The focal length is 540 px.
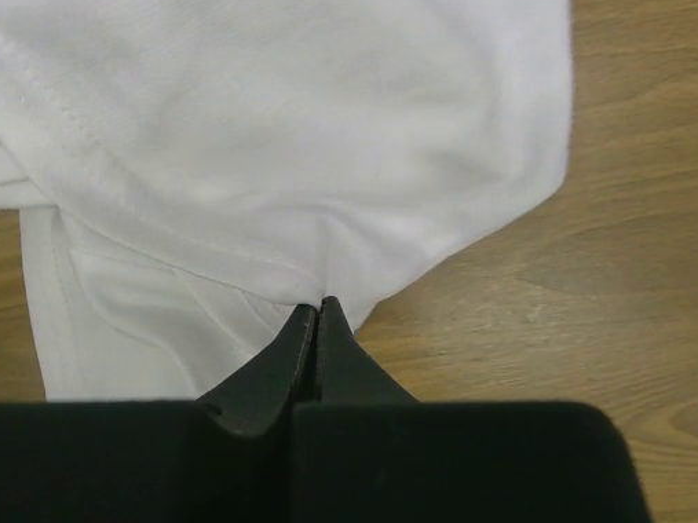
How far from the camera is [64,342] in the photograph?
0.204 metres

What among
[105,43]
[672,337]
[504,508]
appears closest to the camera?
[504,508]

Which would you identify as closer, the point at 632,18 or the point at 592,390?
the point at 632,18

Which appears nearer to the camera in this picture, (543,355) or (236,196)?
(236,196)

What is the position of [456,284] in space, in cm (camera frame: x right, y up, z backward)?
(4.0, -0.8, -20.4)

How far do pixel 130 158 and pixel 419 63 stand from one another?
0.100 metres

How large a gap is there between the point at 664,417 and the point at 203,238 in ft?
0.619

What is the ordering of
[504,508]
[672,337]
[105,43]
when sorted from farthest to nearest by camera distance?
[672,337] > [105,43] > [504,508]

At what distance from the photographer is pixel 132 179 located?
0.178 meters

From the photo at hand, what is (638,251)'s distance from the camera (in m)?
0.202

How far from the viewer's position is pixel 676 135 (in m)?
0.194

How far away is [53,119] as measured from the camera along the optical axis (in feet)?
0.564

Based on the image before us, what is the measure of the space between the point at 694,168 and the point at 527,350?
0.296ft

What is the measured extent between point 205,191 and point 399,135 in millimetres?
68

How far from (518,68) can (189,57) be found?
4.23 inches

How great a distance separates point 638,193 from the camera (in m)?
0.198

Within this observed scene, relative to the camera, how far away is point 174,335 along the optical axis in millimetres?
198

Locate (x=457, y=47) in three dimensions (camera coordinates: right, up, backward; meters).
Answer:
(0.035, 0.068, -0.170)

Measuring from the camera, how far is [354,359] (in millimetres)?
100

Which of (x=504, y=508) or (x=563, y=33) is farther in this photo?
(x=563, y=33)

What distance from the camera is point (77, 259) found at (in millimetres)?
191

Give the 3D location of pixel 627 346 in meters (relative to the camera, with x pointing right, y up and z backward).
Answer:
(0.106, -0.032, -0.209)

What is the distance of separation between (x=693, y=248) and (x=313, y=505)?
0.707 ft
